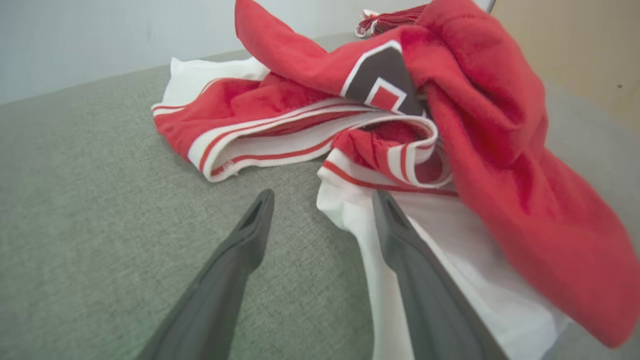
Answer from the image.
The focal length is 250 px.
Q: Estimate the camera's range to the spot at pixel (405, 65). I need it in centimetres. No need to be exact. Say it as you would aloud.
A: twelve centimetres
Q: The spot at pixel (201, 256) and the spot at pixel (500, 45): distance, in centimetres? No need to be exact. Say it as you would aloud.
A: seventeen centimetres
Q: How far does the spot at pixel (366, 346) sit from the spot at pixel (405, 65), in centimetres? No need to be exact. Say it as you would aloud.
A: thirteen centimetres
